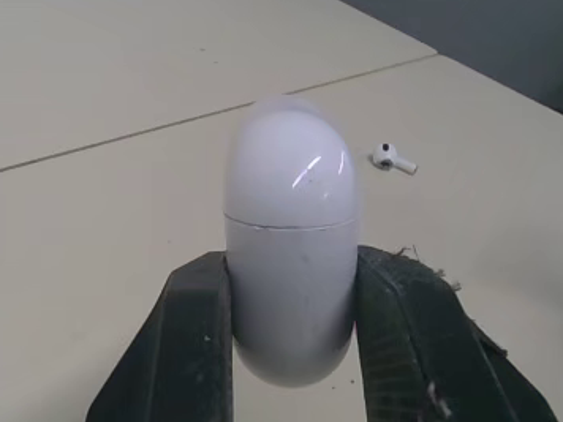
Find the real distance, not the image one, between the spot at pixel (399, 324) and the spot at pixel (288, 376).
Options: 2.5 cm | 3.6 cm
2.5 cm
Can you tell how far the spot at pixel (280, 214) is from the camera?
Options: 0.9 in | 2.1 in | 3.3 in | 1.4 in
3.3 in
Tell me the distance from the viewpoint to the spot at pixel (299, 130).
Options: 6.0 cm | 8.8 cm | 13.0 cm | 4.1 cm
8.8 cm
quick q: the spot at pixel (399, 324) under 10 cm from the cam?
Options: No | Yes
Yes
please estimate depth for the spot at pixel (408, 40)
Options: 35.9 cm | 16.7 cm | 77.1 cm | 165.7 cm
77.1 cm
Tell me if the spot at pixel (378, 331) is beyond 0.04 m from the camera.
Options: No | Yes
Yes
